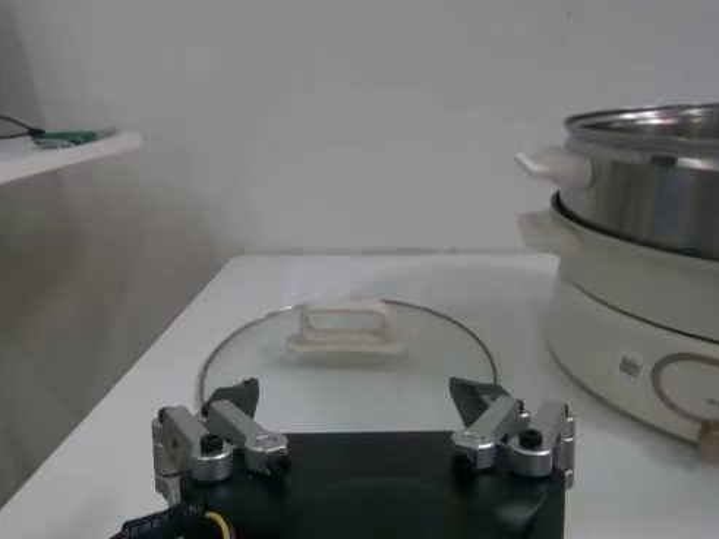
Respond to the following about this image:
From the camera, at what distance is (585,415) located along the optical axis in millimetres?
403

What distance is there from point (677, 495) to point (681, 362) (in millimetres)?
88

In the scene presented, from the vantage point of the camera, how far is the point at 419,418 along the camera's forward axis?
0.406 m

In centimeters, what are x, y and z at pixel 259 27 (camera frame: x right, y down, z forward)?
(-14.1, -34.1, 67.2)

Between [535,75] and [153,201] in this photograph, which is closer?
[535,75]

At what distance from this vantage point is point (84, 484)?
34.3 cm

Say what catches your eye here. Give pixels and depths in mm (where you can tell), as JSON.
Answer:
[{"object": "glass cover", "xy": [349, 343]}, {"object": "steel steamer", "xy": [693, 176], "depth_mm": 304}]

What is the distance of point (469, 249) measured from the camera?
763mm

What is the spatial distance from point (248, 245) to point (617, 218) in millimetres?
578

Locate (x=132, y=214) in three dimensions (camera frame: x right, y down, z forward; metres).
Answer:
(-0.387, -0.093, 0.797)

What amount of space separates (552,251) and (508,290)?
0.214 meters

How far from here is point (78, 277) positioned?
2.805 feet

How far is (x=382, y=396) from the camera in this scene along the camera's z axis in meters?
0.431

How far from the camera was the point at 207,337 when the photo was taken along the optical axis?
0.539m

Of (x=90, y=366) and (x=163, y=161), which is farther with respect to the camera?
(x=90, y=366)

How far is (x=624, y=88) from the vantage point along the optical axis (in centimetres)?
65.9

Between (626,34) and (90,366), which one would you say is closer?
(626,34)

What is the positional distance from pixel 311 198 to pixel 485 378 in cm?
42.0
